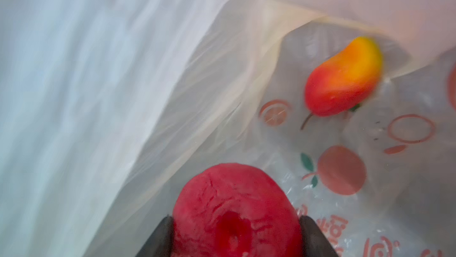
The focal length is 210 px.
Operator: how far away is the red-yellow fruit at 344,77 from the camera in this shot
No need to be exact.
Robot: 24cm
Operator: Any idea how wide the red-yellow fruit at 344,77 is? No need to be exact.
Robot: 6cm
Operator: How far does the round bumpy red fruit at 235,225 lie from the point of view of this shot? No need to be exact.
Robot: 8cm
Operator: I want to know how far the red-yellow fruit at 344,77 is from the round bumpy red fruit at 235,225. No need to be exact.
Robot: 21cm
